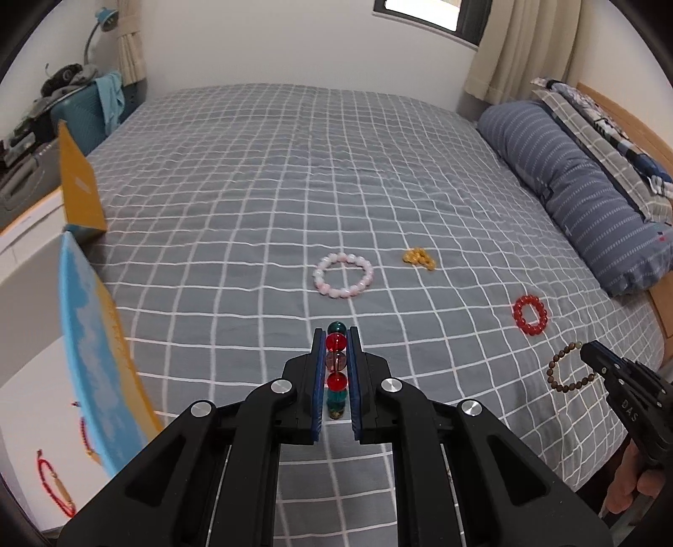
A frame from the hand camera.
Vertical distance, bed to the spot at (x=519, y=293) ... 0.00 m.
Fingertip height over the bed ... 0.11 m.
